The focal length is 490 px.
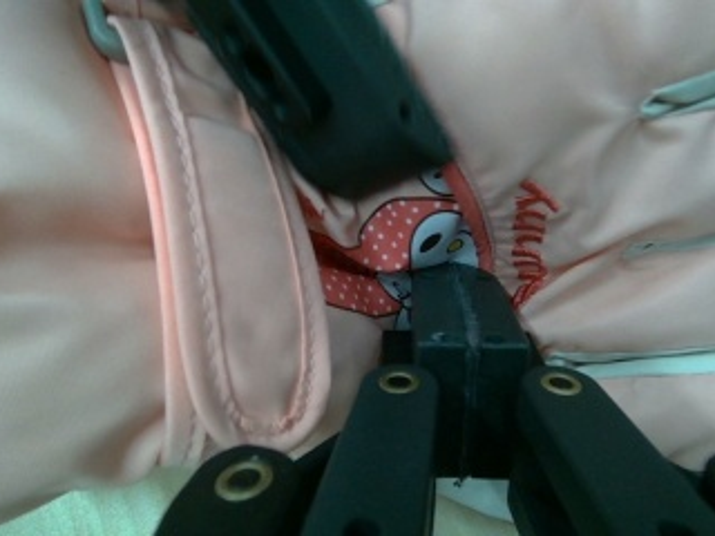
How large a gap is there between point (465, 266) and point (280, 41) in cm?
5.7

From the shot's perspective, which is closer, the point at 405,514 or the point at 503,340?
the point at 405,514

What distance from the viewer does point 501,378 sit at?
75 mm

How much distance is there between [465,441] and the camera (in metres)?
0.078

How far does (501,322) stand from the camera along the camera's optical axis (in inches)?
3.14

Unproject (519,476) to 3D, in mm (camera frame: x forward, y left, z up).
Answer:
(73, -25, -32)

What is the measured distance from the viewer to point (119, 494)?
12.3cm

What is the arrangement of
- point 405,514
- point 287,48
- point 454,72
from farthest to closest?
point 454,72
point 287,48
point 405,514

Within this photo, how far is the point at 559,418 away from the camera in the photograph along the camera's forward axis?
0.061 metres

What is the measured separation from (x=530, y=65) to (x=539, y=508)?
0.081 metres

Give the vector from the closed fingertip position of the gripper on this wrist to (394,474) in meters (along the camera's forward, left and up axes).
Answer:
(-0.057, 0.015, -0.016)

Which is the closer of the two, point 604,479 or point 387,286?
point 604,479

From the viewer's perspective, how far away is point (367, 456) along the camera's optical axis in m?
0.057

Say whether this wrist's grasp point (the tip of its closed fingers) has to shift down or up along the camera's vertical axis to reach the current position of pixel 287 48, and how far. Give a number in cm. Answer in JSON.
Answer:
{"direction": "up", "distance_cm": 3.9}

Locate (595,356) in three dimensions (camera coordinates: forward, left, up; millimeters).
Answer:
(106, -55, -20)

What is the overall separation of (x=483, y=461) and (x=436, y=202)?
0.049 m

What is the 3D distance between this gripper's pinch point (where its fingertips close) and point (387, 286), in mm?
19

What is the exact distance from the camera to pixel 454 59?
9.6 centimetres

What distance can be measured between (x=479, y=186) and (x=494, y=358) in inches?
1.33

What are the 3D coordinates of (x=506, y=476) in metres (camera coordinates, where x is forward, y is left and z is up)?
(0.079, -0.025, -0.035)

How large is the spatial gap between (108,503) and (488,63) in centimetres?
13.5

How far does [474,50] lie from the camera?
9.5 cm

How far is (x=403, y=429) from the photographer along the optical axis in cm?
6.1

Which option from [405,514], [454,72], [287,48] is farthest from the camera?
[454,72]

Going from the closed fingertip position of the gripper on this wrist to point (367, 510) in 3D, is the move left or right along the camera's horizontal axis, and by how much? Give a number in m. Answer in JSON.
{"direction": "left", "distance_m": 0.018}

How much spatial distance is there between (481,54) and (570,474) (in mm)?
79

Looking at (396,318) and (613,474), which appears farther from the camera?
(396,318)
